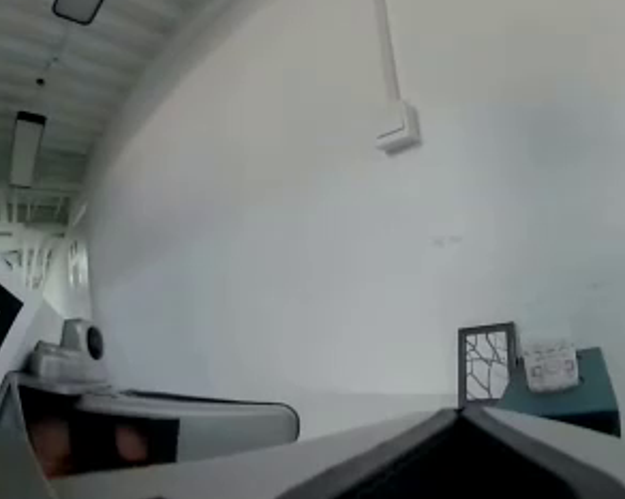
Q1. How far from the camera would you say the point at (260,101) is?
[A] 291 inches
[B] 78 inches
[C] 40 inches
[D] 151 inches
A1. C

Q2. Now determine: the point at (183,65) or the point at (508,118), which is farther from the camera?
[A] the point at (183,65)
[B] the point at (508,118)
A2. A

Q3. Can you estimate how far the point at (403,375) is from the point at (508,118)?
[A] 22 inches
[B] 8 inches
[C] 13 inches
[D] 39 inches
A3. A

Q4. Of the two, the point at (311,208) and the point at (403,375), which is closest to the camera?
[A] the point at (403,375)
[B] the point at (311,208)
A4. A

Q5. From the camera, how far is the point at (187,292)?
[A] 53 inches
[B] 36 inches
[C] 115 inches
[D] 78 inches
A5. A

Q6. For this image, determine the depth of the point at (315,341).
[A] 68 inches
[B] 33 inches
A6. B

